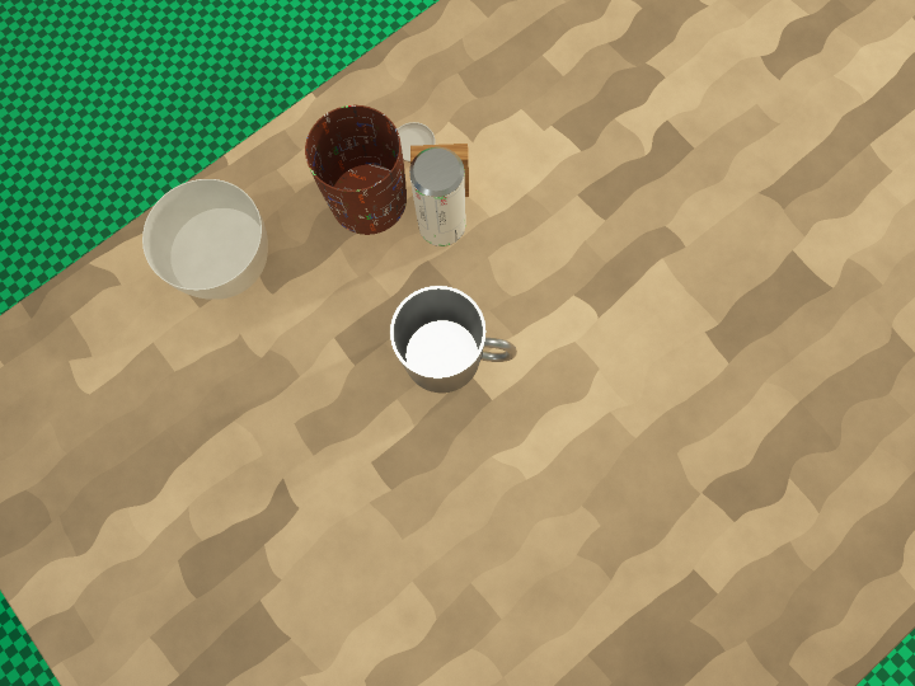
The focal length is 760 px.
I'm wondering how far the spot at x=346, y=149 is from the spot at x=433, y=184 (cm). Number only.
16.3
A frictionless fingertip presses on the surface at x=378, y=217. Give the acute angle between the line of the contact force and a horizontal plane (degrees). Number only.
3
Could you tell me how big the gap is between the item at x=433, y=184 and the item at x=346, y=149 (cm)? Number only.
1.6
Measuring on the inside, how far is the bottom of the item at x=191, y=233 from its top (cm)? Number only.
5.5
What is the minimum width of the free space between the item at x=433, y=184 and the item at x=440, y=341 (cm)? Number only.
7.9
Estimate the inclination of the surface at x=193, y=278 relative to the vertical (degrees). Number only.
90
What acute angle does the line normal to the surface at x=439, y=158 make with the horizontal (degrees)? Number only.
90
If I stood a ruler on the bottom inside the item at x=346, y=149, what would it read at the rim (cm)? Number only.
11.5
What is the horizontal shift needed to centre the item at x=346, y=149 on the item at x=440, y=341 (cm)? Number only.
20.3
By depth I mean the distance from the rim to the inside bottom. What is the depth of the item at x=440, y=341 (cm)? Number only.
9.5
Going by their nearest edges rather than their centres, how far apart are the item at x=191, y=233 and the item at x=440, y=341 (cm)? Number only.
17.0
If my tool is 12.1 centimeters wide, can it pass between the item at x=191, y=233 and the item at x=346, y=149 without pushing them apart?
No.
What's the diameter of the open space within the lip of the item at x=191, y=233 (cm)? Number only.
12.4
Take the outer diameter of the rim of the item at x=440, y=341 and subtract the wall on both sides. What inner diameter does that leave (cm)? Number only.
8.6
